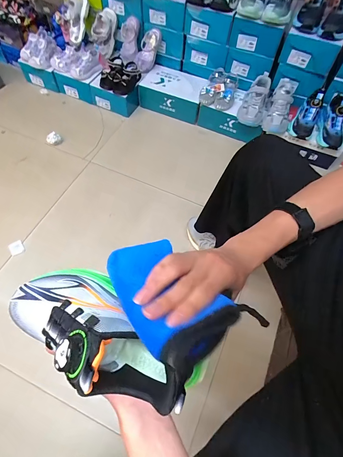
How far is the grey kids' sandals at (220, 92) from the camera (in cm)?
121.7
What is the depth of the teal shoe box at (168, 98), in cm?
133.2
